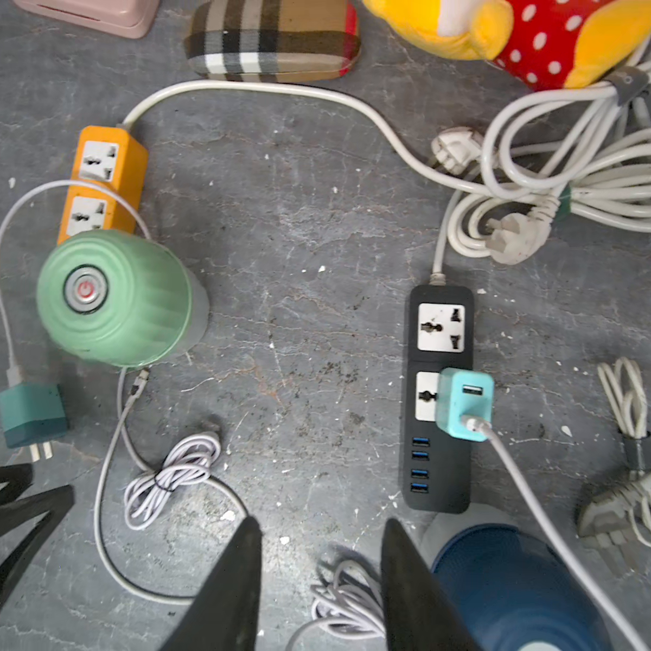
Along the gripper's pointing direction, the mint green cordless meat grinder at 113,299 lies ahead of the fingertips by 14.1 centimeters.
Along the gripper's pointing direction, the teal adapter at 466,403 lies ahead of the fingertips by 12.3 centimeters.
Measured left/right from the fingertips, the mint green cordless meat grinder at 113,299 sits 12.9 centimeters left.
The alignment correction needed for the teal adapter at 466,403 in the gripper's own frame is 8.7 centimeters right and 5.5 centimeters down.
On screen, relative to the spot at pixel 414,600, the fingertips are higher.
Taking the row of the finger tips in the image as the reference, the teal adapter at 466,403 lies above it.
